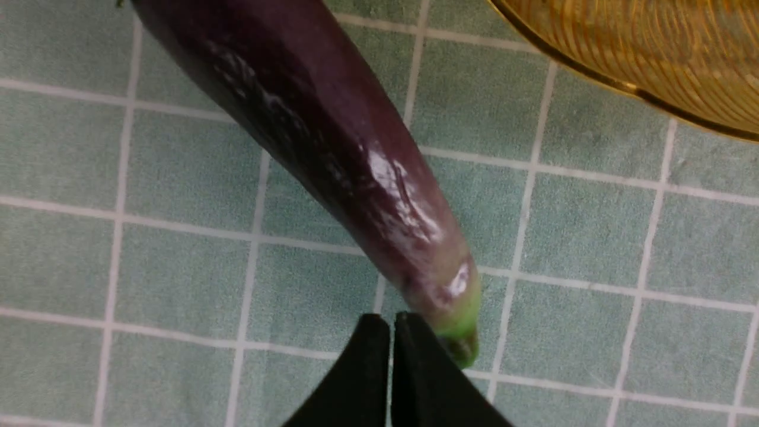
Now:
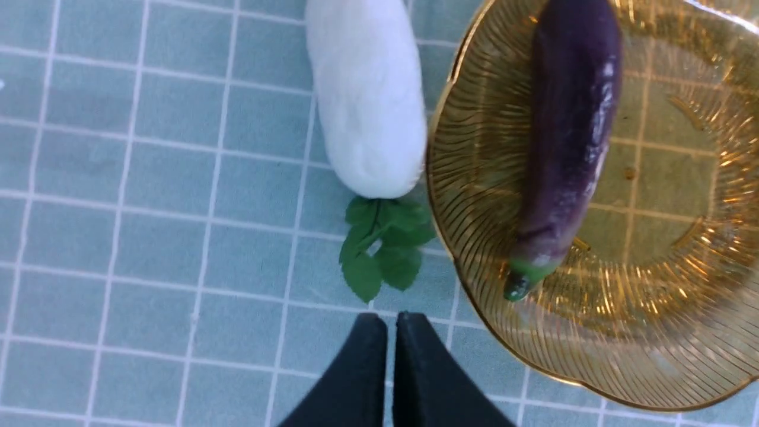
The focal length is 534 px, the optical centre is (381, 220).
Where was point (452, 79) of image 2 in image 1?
out of view
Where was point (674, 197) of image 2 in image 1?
out of view
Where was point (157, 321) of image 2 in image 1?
out of view
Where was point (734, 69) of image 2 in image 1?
out of view
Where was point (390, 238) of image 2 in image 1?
out of view
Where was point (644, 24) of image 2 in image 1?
out of view
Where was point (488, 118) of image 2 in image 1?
out of view
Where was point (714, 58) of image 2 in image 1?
out of view
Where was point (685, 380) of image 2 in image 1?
out of view
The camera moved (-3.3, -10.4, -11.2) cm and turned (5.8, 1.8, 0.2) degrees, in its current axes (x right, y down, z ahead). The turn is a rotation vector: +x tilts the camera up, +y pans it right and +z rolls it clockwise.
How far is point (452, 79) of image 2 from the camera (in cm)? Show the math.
Match in image 1: out of view, so can't triangulate
Estimated depth ≈ 26.3 cm
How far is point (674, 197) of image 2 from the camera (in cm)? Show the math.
Match in image 1: out of view, so can't triangulate
Estimated depth ≈ 31.1 cm
